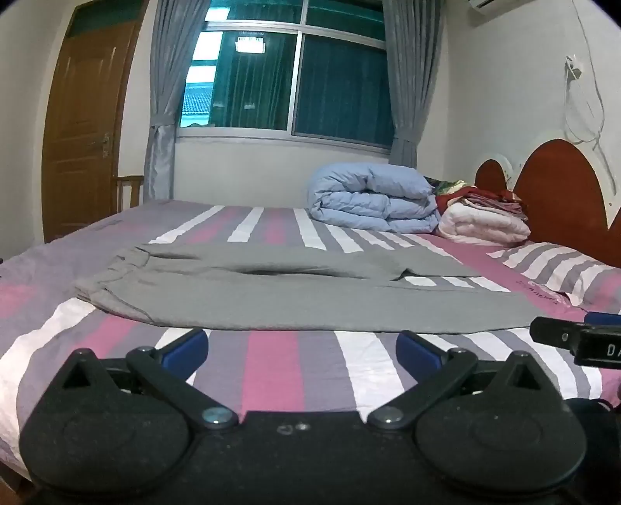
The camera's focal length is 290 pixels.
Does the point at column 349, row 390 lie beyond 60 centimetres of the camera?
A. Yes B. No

B

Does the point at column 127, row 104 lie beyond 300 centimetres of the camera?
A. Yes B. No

B

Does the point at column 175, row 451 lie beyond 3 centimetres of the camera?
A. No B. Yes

B

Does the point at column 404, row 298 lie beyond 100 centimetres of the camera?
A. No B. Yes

A

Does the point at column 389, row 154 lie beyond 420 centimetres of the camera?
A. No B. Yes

A

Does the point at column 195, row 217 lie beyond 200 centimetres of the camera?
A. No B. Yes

A

